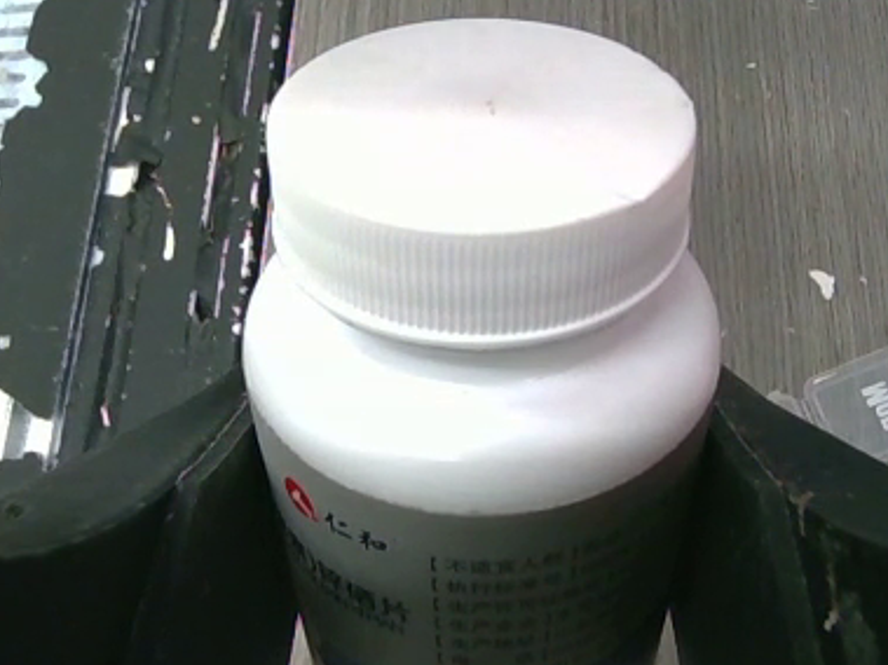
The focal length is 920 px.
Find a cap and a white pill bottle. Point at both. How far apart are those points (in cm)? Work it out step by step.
Cap: at (481, 179), depth ≈ 7.7 cm
White pill bottle: at (481, 321), depth ≈ 7.7 cm
Difference in the image plane ≈ 1.2 cm
Depth difference = 7.7 - 7.7 = 0.0 cm
Distance = sqrt(difference in the image plane^2 + depth difference^2) = sqrt(1.2^2 + 0.0^2) = 1.2 cm
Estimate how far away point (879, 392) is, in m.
0.255
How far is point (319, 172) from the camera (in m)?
0.078
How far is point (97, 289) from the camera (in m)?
0.325
